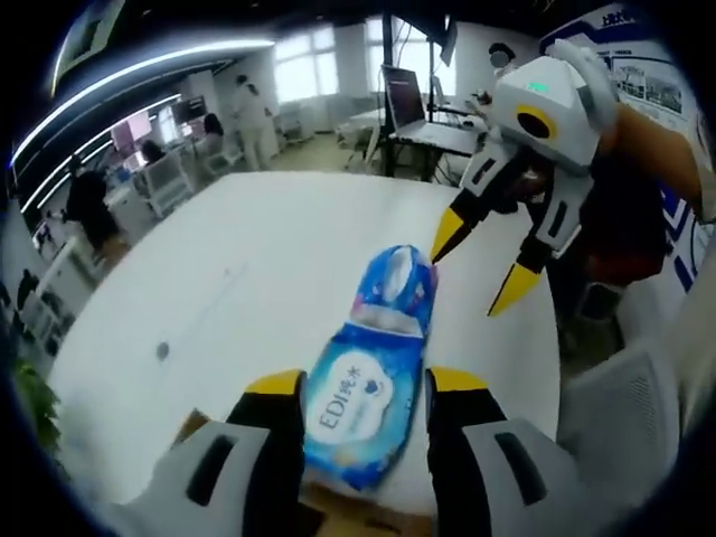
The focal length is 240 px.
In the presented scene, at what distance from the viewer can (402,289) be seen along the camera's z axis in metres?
0.292

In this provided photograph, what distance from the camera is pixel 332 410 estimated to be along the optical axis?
0.663ft

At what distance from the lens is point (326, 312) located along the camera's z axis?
337 mm

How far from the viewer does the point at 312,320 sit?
1.075 feet

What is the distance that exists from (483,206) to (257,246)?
0.440 m

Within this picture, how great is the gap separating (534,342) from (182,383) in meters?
0.524

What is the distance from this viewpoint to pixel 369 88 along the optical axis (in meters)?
3.527

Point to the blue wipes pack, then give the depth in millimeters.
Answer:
(369, 408), 203 millimeters

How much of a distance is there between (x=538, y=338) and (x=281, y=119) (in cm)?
465.7

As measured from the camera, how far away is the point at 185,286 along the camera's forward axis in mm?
388

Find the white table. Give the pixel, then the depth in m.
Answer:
[223, 302], 0.356 m

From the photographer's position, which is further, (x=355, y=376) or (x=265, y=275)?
(x=265, y=275)

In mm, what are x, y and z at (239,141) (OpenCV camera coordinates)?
(-1857, -1838, 2748)

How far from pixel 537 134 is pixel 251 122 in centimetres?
365.9

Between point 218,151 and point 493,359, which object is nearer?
point 493,359

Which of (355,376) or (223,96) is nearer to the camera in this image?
(355,376)

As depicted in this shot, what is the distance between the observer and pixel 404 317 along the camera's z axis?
11.09 inches

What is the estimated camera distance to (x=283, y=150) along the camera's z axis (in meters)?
3.823

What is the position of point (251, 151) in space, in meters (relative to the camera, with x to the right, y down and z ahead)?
(-1.703, -1.700, 2.888)
